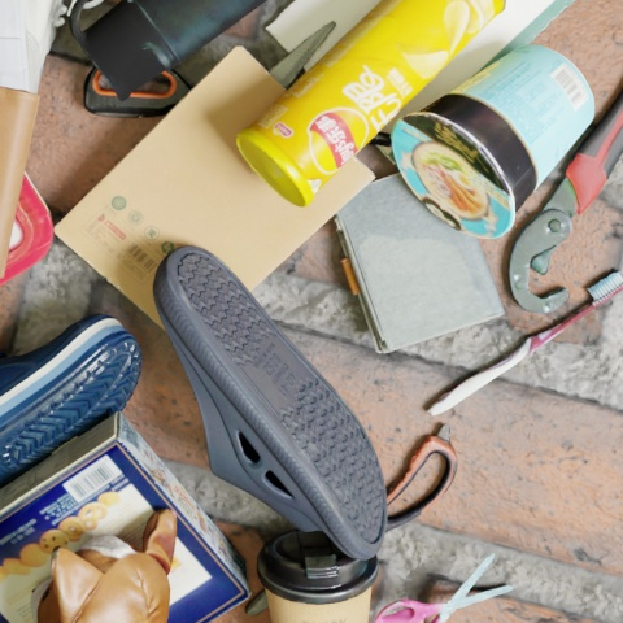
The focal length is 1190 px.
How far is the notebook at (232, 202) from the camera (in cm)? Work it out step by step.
Edge pixels: (97, 273), (282, 88)
True size parallel to the image plane ≈ 20.2 cm
Size in the image = √((282 − 97)² + (273 − 88)²) = 262 px
Depth = focal length × true size ÷ size in the image = 1190 × 20.2 ÷ 262 = 91.7 cm
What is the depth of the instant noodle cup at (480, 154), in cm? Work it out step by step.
Edge pixels: (554, 50), (430, 211)
True size parallel to the image plane ≈ 14.9 cm
Size in the image = √((554 − 430)² + (211 − 50)²) = 203 px
Depth = focal length × true size ÷ size in the image = 1190 × 14.9 ÷ 203 = 87.3 cm
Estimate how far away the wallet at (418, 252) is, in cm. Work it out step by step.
Edge pixels: (386, 175), (440, 336)
True size parallel to the image plane ≈ 13.1 cm
Size in the image = √((440 − 386)² + (336 − 175)²) = 170 px
Depth = focal length × true size ÷ size in the image = 1190 × 13.1 ÷ 170 = 91.7 cm
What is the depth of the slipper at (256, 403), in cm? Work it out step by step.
Edge pixels: (153, 284), (378, 546)
True size parallel to the image plane ≈ 26.2 cm
Size in the image = √((378 − 153)² + (546 − 284)²) = 345 px
Depth = focal length × true size ÷ size in the image = 1190 × 26.2 ÷ 345 = 90.4 cm
